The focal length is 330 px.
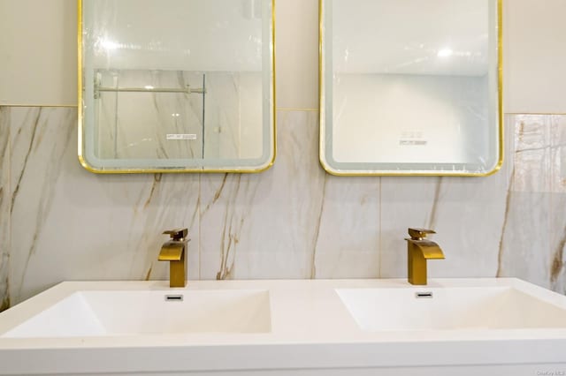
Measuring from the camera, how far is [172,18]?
0.99 m

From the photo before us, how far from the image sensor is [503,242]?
1061 mm

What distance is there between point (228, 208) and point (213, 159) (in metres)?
0.16

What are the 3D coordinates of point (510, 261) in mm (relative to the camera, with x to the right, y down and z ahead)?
(722, 234, 1062)

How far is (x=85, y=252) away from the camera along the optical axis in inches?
39.4

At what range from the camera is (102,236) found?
1006 millimetres

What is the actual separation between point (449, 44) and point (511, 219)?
0.58 metres

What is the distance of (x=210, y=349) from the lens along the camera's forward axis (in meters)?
0.58

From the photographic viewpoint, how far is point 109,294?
0.90m

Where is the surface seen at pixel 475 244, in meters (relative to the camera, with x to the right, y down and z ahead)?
(0.61, 0.18, 1.06)

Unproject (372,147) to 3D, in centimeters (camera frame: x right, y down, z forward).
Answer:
(27, -12, 102)

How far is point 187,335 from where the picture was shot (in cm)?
62

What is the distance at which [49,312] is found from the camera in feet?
2.53

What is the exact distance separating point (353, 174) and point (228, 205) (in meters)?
0.39

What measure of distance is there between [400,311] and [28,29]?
1.35 m

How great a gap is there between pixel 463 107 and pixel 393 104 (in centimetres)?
23

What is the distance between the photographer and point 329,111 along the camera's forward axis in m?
1.02

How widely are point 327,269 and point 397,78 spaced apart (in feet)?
2.05
